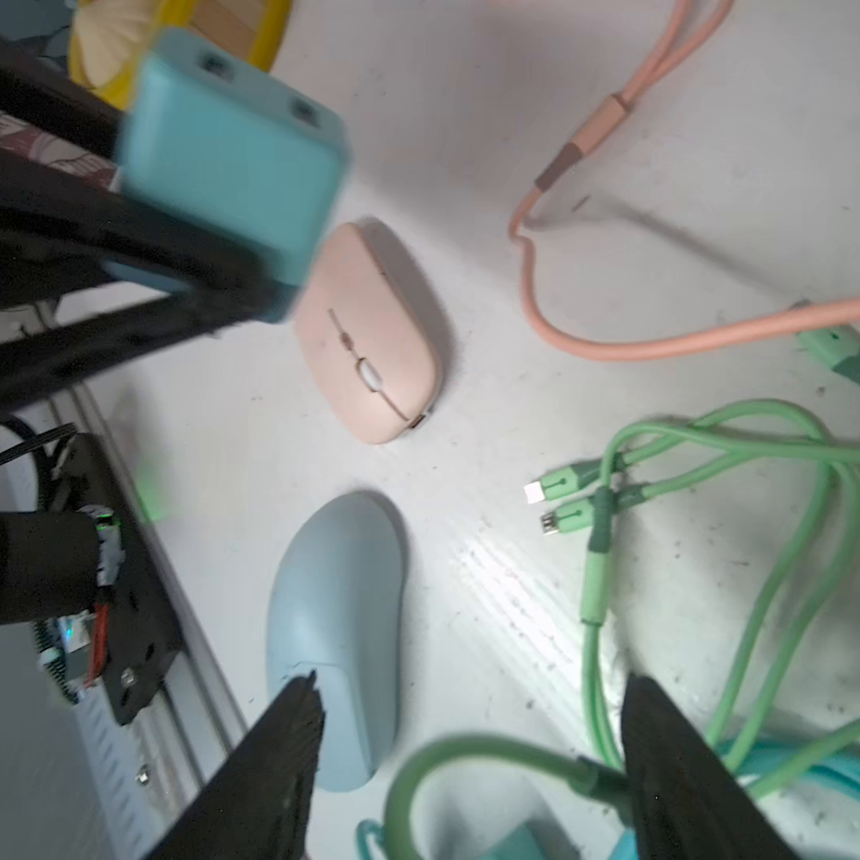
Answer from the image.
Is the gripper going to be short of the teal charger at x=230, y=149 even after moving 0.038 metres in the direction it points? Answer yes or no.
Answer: Yes
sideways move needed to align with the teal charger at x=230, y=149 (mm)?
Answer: 48 millimetres to the left
